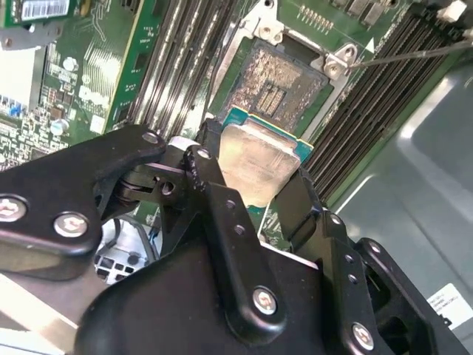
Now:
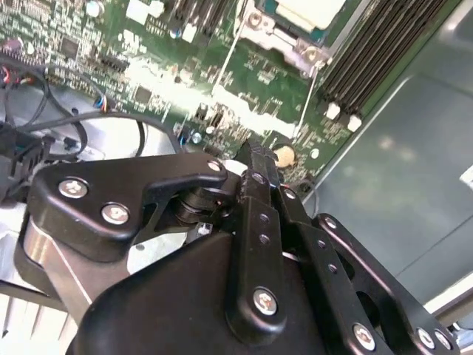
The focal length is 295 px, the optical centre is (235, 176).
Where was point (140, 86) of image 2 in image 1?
hidden
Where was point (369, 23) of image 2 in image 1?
[329, 128]
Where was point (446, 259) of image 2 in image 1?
out of view
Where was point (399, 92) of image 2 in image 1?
[363, 189]
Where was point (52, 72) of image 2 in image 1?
hidden
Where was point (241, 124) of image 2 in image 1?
hidden
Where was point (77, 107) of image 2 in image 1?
hidden
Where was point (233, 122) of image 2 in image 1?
hidden
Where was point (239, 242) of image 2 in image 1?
on the gripper
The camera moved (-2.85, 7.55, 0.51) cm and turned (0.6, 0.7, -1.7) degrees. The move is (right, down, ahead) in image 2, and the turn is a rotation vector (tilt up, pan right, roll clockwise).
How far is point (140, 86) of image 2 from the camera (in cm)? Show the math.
Match in image 1: hidden, so can't triangulate
Depth ~ 22.2 cm
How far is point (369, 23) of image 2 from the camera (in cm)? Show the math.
Match in image 1: (329, 128)
Lens distortion: small
With the camera's turn undone = (329, 128) rotated by (-0.6, -0.7, 1.7) degrees = (326, 134)
Disparity in y = 134 - 23 = 111 px
Pixels from centre = 134 - 176 = -42 px
Depth = (focal length * move down - pixels from centre * move ahead) / disparity = (295 * 7.55 - (-42) * 0.51) / 111 = (2227.25 - (-21.42)) / 111 = 2248.67 / 111 = 20.3 cm
